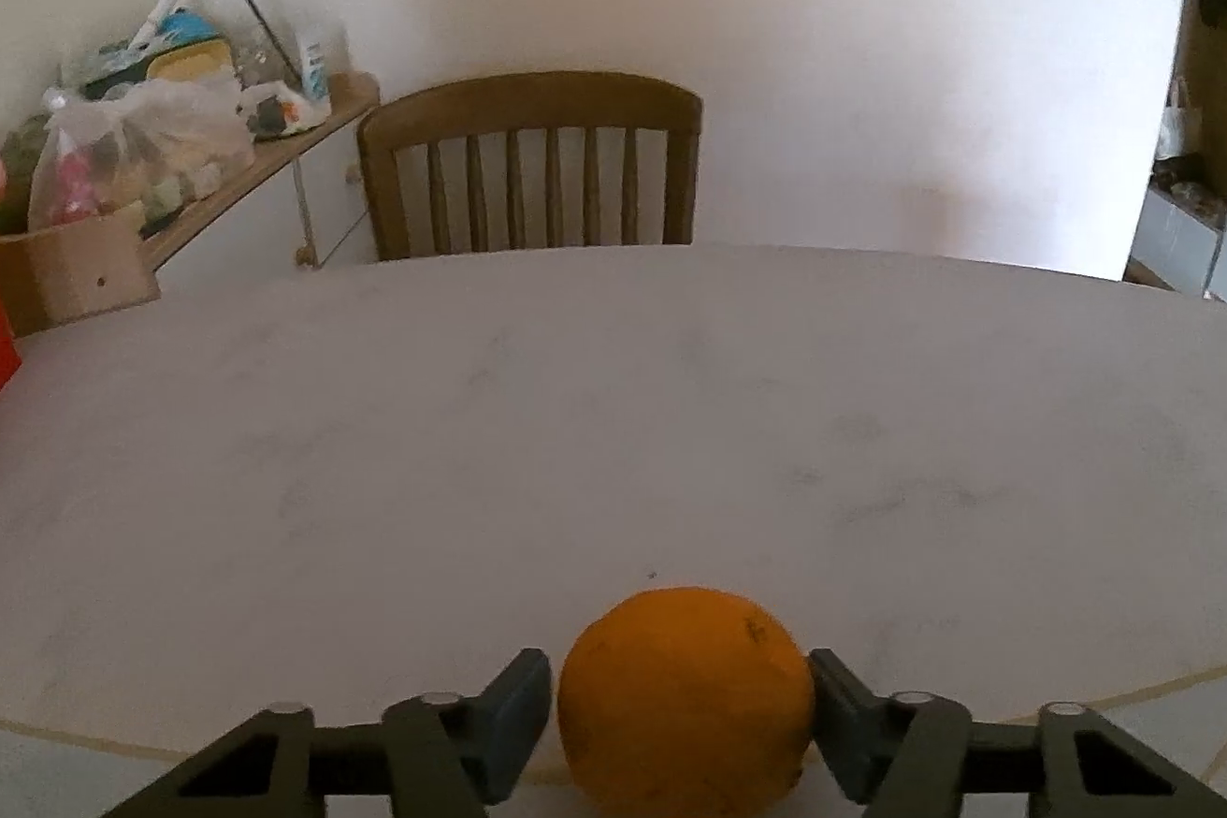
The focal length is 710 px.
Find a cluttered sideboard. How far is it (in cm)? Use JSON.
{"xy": [1226, 221], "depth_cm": 177.6}
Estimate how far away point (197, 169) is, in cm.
44.6
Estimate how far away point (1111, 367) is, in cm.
31.6
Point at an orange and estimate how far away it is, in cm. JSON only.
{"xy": [685, 693], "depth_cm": 11.9}
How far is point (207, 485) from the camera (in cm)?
23.5
